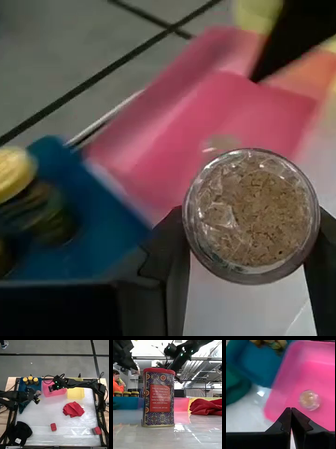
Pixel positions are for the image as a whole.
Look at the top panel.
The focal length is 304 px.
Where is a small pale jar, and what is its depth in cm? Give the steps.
Position in the image: (250, 214)
Edge pixels: (189, 186), (312, 247)
Span in the image = √((312 − 189)² + (247 − 186)²) = 137 px
True span ≈ 3.8 cm
Depth = focal length × true span / span in the image = 304 × 3.8 / 137 = 8.4 cm
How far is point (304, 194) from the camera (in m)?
0.085
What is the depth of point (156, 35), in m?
1.904
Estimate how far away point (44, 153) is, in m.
0.321
